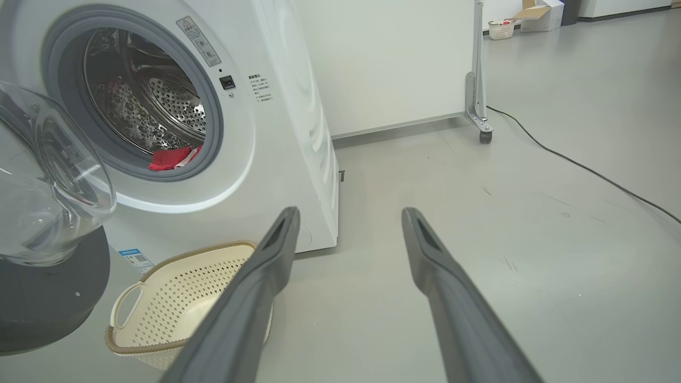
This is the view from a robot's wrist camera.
The camera is separated from the spot at pixel (327, 341) by 0.479 metres.
The spot at pixel (98, 359) has a depth from the camera of 0.553 metres.
In this image, the depth of the spot at pixel (461, 114) is roughly 1.020 metres.
The camera depth at the spot at pixel (399, 199) is 0.771 metres.
The z-distance from the camera to the spot at pixel (514, 324) is 0.429 metres.
